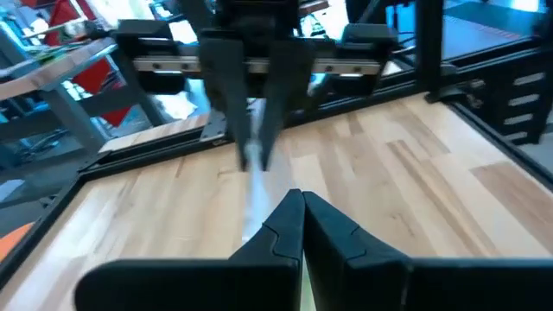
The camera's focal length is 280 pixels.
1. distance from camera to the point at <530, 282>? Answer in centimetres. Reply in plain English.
Somewhere near 3.5 cm.
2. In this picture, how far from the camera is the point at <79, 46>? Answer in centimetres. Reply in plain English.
127.3 cm or so.
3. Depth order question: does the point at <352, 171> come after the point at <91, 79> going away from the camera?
no
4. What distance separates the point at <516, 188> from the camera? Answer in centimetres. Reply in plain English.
I'd estimate 31.4 cm.
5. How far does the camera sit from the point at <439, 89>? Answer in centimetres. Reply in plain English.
The camera is 50.5 cm from the point at <439, 89>.
